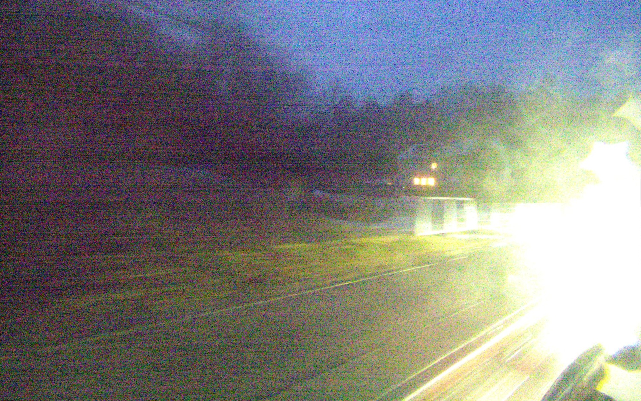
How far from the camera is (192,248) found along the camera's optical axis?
545 cm

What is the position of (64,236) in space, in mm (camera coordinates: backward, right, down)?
(-5075, -3852, 579)

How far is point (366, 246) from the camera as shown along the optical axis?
6.75 metres

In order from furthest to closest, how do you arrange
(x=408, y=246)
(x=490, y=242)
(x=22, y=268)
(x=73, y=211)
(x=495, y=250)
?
(x=490, y=242) > (x=495, y=250) > (x=408, y=246) > (x=73, y=211) > (x=22, y=268)

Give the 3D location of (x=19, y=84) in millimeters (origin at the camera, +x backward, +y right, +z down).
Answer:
(-4913, -4398, -1602)

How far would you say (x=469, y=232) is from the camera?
419 inches

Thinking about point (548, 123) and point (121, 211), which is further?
point (548, 123)

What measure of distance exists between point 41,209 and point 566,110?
85.4 metres

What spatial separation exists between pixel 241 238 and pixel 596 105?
3316 inches

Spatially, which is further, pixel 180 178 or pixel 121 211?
pixel 180 178

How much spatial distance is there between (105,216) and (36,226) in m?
0.97

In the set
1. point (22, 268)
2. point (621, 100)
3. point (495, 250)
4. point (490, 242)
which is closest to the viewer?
point (22, 268)

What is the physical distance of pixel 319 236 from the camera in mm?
7592

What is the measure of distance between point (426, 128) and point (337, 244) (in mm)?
26727

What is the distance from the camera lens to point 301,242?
22.1 ft

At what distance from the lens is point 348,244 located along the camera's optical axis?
6806 mm

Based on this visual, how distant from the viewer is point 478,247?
29.0 feet

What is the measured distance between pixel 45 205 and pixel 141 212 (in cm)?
159

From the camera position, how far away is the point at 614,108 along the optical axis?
207ft

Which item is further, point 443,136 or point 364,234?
point 443,136

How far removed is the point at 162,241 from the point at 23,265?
179 cm

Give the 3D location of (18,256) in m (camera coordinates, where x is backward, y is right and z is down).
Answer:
(-4.24, -3.81, 0.73)

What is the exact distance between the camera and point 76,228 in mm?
5369
